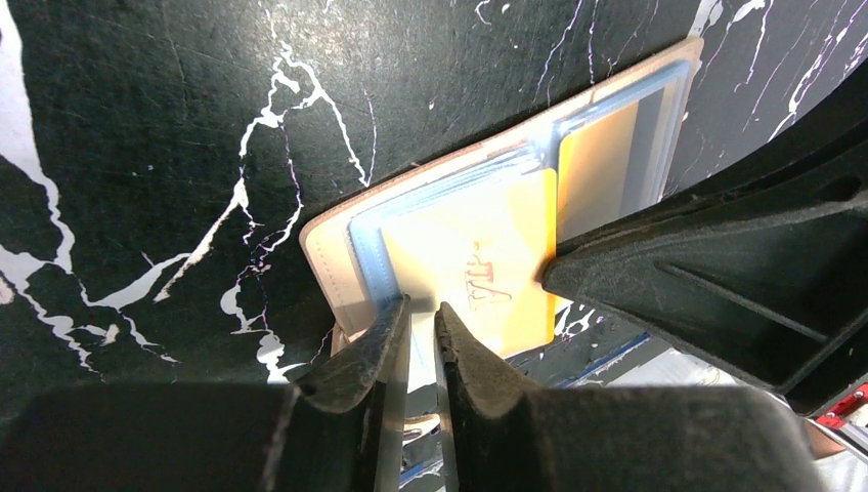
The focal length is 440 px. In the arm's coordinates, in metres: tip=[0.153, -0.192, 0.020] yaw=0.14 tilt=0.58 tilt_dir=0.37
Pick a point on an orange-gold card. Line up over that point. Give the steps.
Orange-gold card: pixel (481, 256)
Where the gripper would land: (406, 287)
Gap right in the image: about 0.023 m
Gap up in the image: about 0.013 m
Image right, in the arm's axes = (cos(yaw), sin(yaw)) = (cos(0.14), sin(0.14)) = (0.990, 0.140)
Image up, in the arm's axes = (-sin(yaw), cos(yaw)) = (-0.140, 0.990)
Move = gap right * image right + gap up * image up = 0.023 * (0.990, 0.140) + 0.013 * (-0.140, 0.990) = (0.021, 0.016) m
New position = tip + move = (0.153, -0.192) + (0.021, 0.016) = (0.174, -0.176) m
Distance to move = sqrt(0.021^2 + 0.016^2) = 0.026 m
Lined up already (within 0.02 m)? 0.026 >= 0.02, so no
